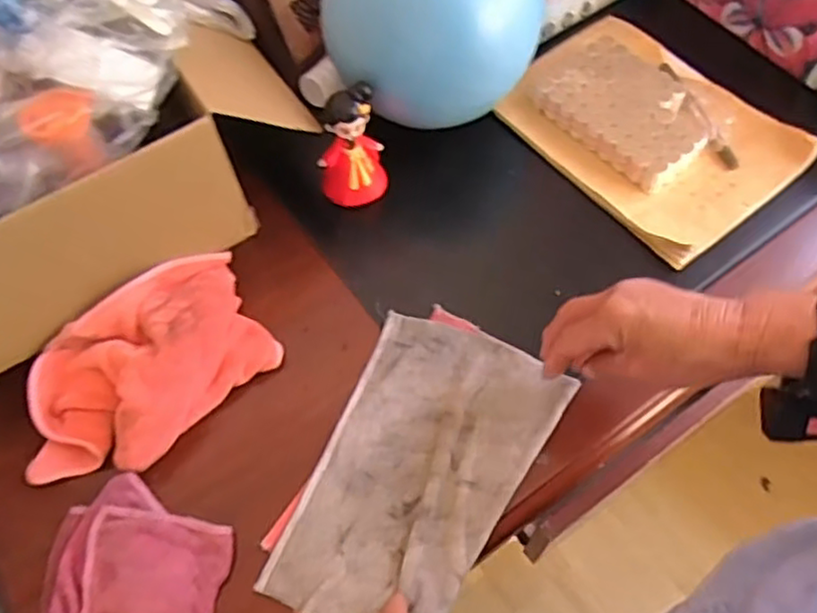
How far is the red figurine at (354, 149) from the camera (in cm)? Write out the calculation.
Edge pixels: (337, 91), (362, 206)
Physical size ≈ 10.1 cm
Size in pixels = sqrt((362 - 337)^2 + (206 - 91)^2) = 118 px
Focal length ≈ 710 px
Depth = focal length * physical size / size in pixels = 710 * 10.1 / 118 = 60.8 cm
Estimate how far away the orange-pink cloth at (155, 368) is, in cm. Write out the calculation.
Edge pixels: (27, 482), (256, 321)
Physical size ≈ 21.1 cm
Size in pixels = sqrt((256 - 27)^2 + (482 - 321)^2) = 280 px
Depth = focal length * physical size / size in pixels = 710 * 21.1 / 280 = 53.5 cm
